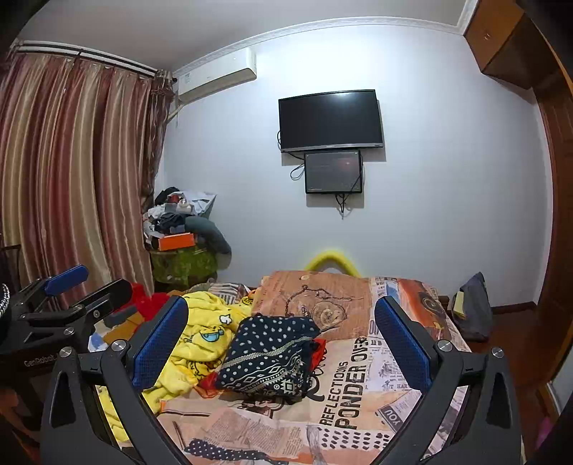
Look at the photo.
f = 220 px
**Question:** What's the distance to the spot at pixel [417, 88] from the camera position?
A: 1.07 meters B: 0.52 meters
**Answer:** A

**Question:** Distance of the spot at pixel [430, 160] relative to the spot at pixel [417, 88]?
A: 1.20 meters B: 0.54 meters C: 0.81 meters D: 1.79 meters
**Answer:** B

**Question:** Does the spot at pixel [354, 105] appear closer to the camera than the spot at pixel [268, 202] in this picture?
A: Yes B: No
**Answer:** A

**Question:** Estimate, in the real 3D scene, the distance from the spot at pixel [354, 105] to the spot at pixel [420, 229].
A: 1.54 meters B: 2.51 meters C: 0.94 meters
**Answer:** C

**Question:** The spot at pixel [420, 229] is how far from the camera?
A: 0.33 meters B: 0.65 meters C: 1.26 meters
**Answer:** C

